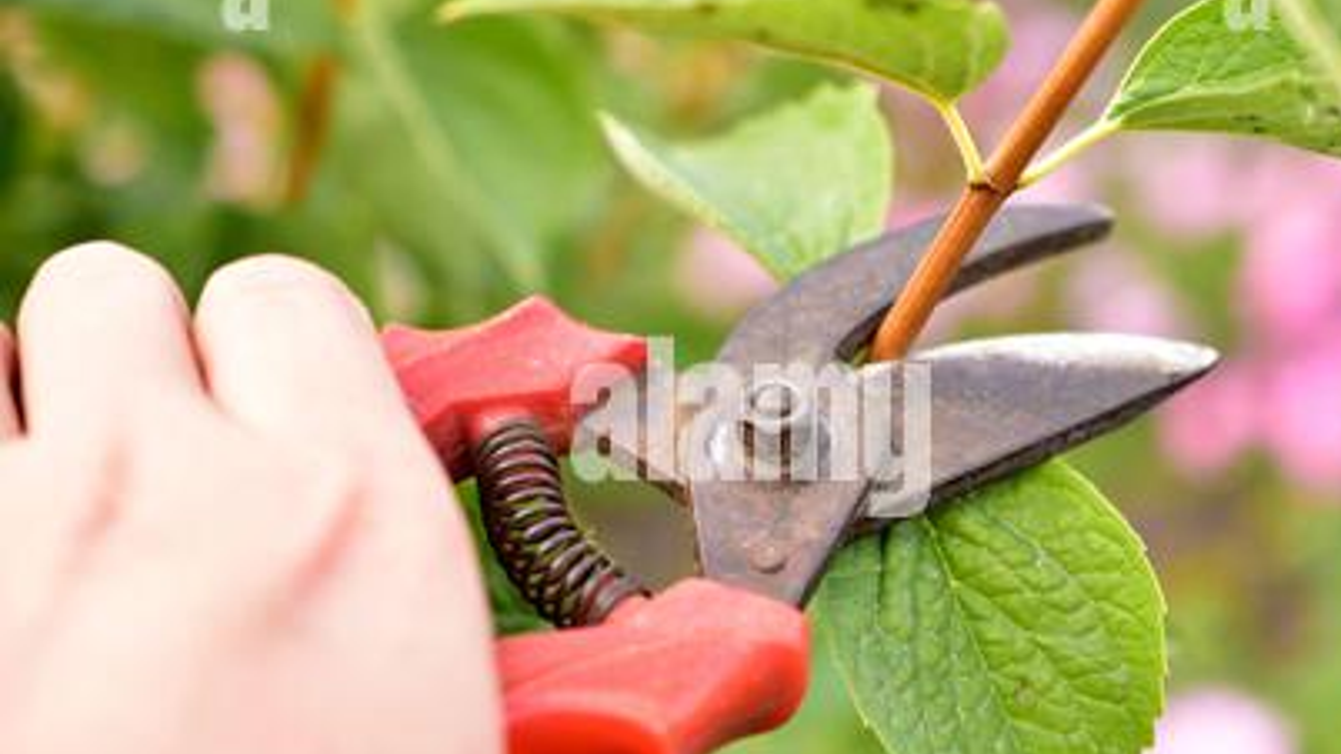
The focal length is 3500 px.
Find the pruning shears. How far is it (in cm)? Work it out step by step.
Location: (738, 485)
Edge pixels: (498, 645), (1105, 231)
Apparent size = sqrt((1105 - 498)^2 + (645 - 231)^2) = 735 px
True size: about 10.6 cm
Distance = focal length * true size / apparent size = 3500 * 10.6 / 735 = 50.5 cm
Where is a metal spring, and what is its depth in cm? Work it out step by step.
Location: (542, 532)
Edge pixels: (492, 435), (592, 625)
Apparent size = sqrt((592 - 492)^2 + (625 - 435)^2) = 215 px
True size: about 3.0 cm
Distance = focal length * true size / apparent size = 3500 * 3.0 / 215 = 48.8 cm
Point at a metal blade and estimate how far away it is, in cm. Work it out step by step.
Location: (935, 455)
Edge pixels: (675, 495), (1215, 355)
Apparent size = sqrt((1215 - 675)^2 + (495 - 355)^2) = 558 px
True size: about 8.2 cm
Distance = focal length * true size / apparent size = 3500 * 8.2 / 558 = 51.4 cm
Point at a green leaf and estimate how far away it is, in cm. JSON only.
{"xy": [1005, 658], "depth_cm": 52.2}
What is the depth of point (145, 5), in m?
0.732
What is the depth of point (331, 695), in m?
0.424
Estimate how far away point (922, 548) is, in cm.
52.3
